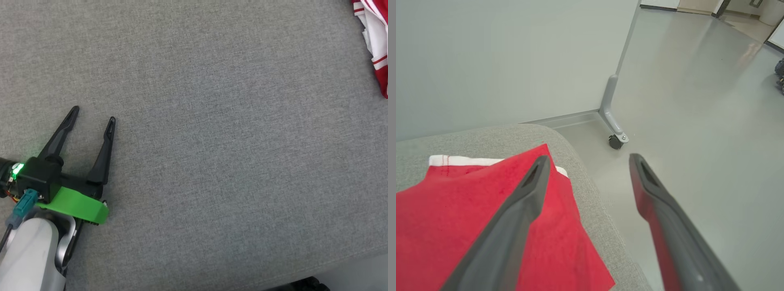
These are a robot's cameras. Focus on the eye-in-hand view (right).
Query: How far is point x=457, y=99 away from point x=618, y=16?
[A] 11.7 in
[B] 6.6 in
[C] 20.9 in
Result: C
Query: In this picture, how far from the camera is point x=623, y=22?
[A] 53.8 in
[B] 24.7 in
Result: B
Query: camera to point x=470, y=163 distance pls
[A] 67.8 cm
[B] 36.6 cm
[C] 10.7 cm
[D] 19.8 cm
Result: D
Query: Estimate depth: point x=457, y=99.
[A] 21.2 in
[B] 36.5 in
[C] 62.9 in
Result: A
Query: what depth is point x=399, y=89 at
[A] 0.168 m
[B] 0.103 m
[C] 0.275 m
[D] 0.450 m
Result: D
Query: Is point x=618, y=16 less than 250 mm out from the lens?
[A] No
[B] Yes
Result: A
